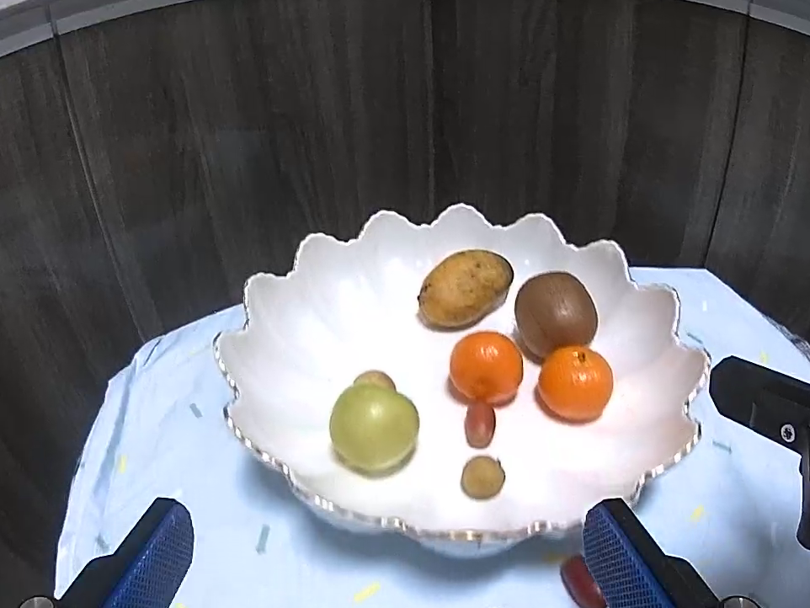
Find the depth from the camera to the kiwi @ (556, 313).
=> 32.1 cm
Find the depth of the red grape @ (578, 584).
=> 22.2 cm
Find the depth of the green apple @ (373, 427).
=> 26.6 cm
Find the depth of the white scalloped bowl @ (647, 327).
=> 31.2 cm
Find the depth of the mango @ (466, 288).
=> 36.4 cm
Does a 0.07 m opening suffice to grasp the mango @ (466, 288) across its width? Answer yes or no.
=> yes
